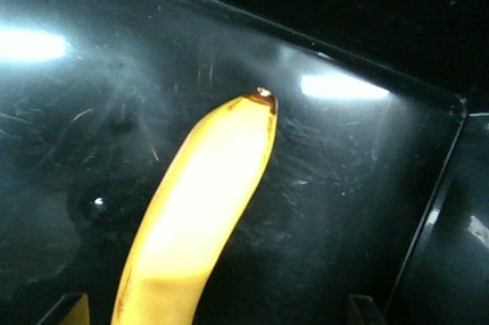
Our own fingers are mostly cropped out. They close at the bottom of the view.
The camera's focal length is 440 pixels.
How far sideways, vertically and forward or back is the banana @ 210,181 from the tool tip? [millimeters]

3 millimeters to the left / 51 millimeters up / 14 millimeters forward

